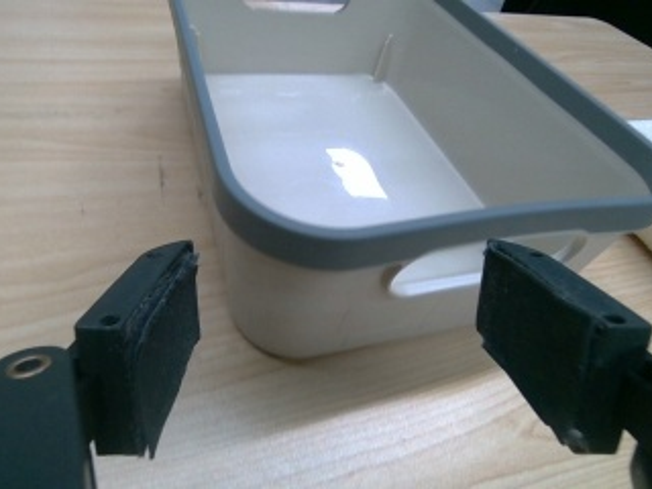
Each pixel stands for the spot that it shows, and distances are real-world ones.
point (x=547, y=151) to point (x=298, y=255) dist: 18.5cm.
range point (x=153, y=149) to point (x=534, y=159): 22.8cm.
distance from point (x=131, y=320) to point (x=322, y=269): 7.3cm.
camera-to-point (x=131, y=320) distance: 6.7cm.
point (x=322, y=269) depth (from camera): 13.4cm.
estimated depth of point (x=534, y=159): 25.8cm.
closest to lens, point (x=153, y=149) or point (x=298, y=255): Point (x=298, y=255).
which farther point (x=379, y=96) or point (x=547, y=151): Point (x=379, y=96).
